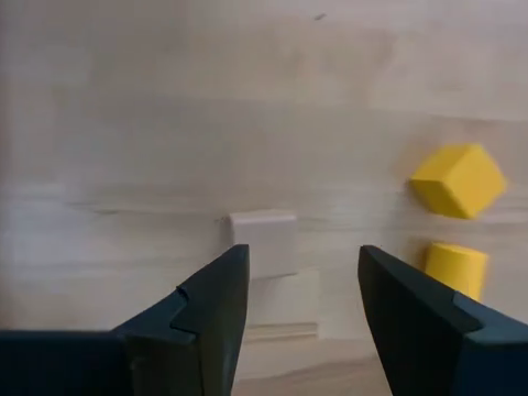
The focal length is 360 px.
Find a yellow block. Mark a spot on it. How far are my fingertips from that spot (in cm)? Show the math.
Where the fingertips would meet: at (310, 263), depth ≈ 11.0 cm
Yellow block: at (457, 182), depth ≈ 18.4 cm
Forward = object depth − fingertip depth = 18.4 − 11.0 = 7.4 cm
Right of the fingertips ≈ 8.3 cm
Down from the fingertips ≈ -2.9 cm
Straight-line distance = √(forward² + right² + down²) = √(7.4² + 8.3² + (-2.9)²) = 11.5 cm
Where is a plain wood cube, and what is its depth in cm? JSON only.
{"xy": [264, 229], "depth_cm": 18.6}
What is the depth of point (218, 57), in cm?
18.1
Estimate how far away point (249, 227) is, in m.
0.185
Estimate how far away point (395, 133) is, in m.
0.206
